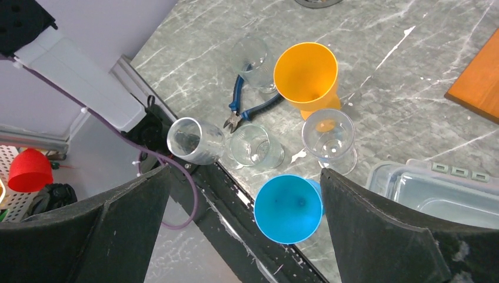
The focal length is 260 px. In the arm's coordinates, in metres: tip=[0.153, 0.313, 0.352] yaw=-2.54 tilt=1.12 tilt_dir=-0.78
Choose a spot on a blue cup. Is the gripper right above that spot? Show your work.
Blue cup: at (288, 200)
Spot straight below the gripper: (322, 188)
Gap right in the image ≈ -0.045 m
Gap up in the image ≈ -0.020 m
Image right, in the arm's axes = (cos(yaw), sin(yaw)) = (cos(-2.54), sin(-2.54)) = (-0.824, -0.566)
Image up, in the arm's axes = (-sin(yaw), cos(yaw)) = (0.566, -0.824)
Move = gap right * image right + gap up * image up = -0.045 * (-0.824, -0.566) + (-0.020) * (0.566, -0.824) = (0.026, 0.042) m
New position = tip + move = (0.153, 0.313) + (0.026, 0.042) = (0.179, 0.355) m
Length of the move = sqrt(0.026^2 + 0.042^2) = 0.049 m
Lined up (within 0.02 m)? 0.049 >= 0.02, so no
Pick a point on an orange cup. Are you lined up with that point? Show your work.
Orange cup: at (305, 71)
Spot straight below the gripper: (322, 188)
Gap right in the image ≈ 0.000 m
Gap up in the image ≈ 0.171 m
Image right, in the arm's axes = (cos(yaw), sin(yaw)) = (cos(-2.54), sin(-2.54)) = (-0.824, -0.566)
Image up, in the arm's axes = (-sin(yaw), cos(yaw)) = (0.566, -0.824)
Move = gap right * image right + gap up * image up = 0.000 * (-0.824, -0.566) + 0.171 * (0.566, -0.824) = (0.097, -0.141) m
New position = tip + move = (0.153, 0.313) + (0.097, -0.141) = (0.250, 0.172) m
Length of the move = sqrt(0.097^2 + (-0.141)^2) = 0.171 m
Lined up (within 0.02 m)? 0.171 >= 0.02, so no
